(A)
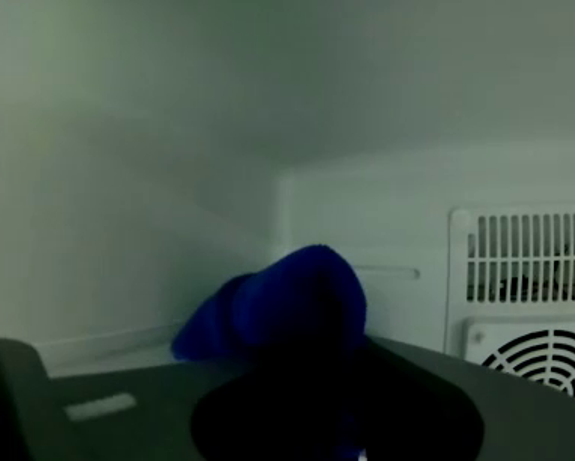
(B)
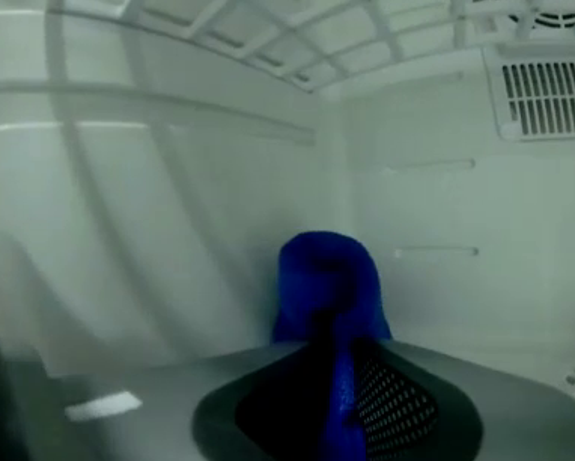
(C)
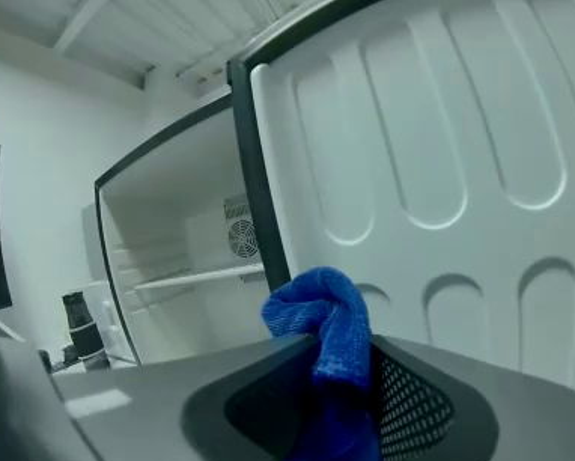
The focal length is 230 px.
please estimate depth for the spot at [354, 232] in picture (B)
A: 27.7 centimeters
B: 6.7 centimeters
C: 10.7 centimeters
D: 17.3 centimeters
D
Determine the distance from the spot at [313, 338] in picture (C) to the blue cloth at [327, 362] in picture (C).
1.4 centimeters
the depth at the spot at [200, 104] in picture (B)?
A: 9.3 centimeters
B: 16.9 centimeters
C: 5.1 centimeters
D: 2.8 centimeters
A
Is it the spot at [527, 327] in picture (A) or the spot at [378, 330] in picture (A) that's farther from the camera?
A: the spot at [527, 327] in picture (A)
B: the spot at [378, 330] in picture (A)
B
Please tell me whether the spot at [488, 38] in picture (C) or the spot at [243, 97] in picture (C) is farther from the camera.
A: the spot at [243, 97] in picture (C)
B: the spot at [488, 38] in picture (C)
A
